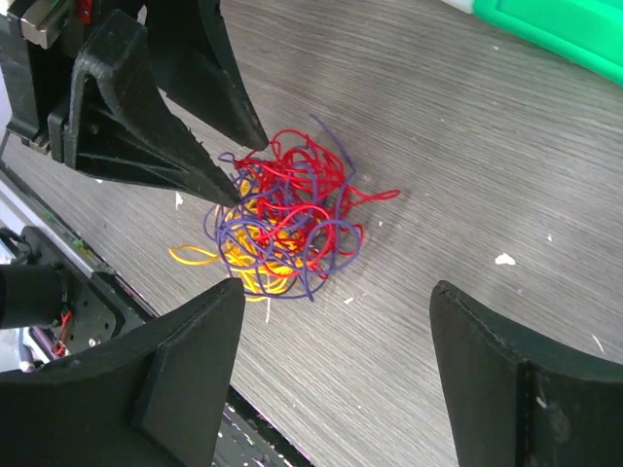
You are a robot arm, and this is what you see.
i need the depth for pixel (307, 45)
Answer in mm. About 330 mm from the camera.
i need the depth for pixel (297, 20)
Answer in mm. About 337 mm from the camera.
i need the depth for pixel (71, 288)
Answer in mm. About 445 mm from the camera.
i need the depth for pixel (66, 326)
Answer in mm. About 441 mm from the camera.
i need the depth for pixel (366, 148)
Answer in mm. About 295 mm from the camera.
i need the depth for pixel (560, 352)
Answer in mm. About 79 mm from the camera.
